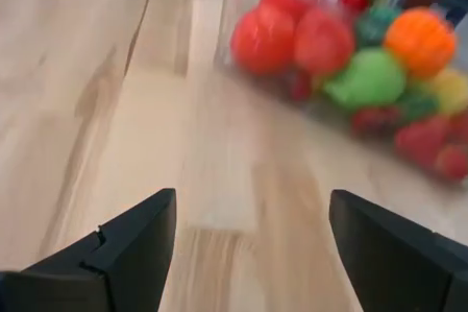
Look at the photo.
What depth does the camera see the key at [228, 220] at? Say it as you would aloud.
Not visible.
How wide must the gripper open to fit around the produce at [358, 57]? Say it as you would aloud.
Five centimetres.
